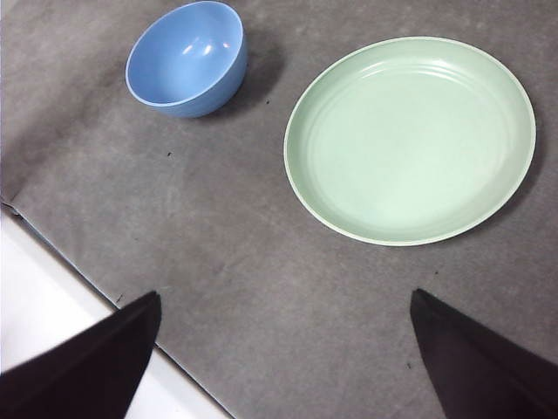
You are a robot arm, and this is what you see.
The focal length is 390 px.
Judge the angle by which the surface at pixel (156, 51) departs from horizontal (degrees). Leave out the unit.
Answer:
63
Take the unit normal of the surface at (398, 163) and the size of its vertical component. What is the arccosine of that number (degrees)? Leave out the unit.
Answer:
1
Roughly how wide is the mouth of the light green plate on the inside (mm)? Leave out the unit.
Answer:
188
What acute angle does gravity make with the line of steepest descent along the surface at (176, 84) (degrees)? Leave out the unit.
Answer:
61
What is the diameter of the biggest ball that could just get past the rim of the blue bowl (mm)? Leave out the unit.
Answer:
128
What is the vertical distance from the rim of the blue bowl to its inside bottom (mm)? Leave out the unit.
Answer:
50
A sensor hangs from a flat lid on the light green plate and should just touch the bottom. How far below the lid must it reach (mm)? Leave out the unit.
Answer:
20
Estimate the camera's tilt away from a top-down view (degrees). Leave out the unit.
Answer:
29
